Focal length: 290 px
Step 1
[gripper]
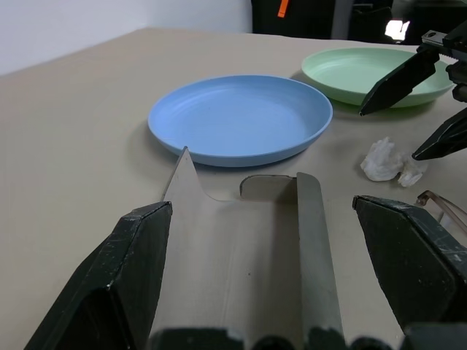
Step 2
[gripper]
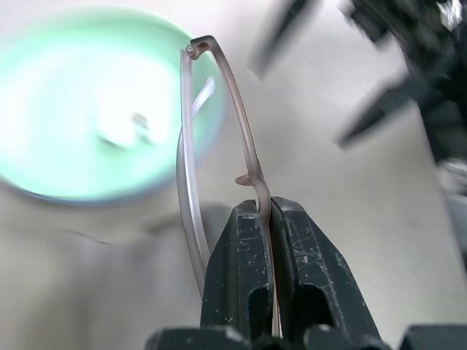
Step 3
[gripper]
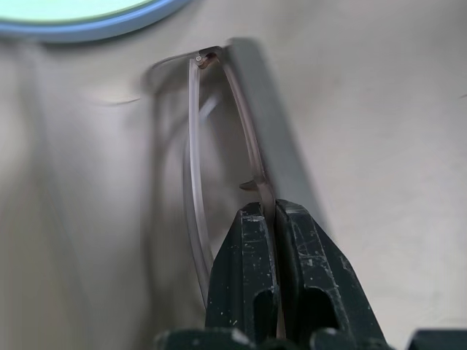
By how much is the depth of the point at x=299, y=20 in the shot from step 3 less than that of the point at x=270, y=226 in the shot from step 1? 1.1 in.
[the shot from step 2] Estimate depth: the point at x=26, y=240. 7.6 in.
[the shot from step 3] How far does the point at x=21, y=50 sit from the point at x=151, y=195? 4.0 in.
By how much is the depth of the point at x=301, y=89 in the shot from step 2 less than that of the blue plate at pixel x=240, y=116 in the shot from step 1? 2.2 in.
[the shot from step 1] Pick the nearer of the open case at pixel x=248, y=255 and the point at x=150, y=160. The open case at pixel x=248, y=255.
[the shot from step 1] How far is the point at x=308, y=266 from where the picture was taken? 5.6 in.
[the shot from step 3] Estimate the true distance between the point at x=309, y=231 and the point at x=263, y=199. 1.0 in.
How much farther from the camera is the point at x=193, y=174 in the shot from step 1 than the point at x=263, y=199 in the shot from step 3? 4.8 in.
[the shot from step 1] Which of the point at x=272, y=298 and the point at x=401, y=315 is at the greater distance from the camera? The point at x=272, y=298.
